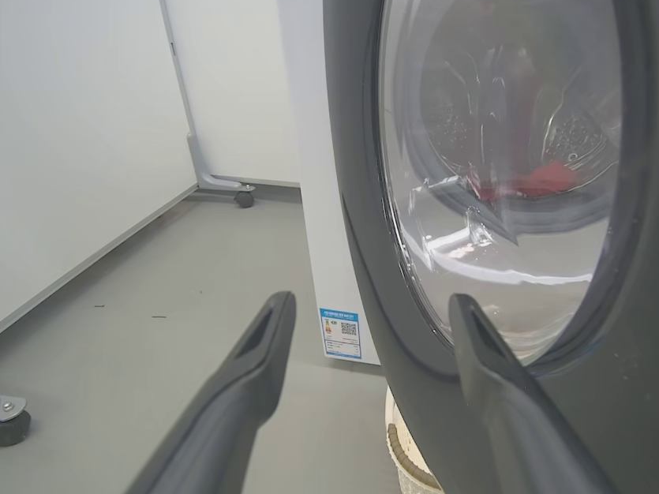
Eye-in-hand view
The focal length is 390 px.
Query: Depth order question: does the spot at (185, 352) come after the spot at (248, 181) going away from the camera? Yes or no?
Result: No.
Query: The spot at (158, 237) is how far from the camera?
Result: That's 122.9cm.
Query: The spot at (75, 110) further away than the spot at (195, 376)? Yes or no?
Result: Yes.
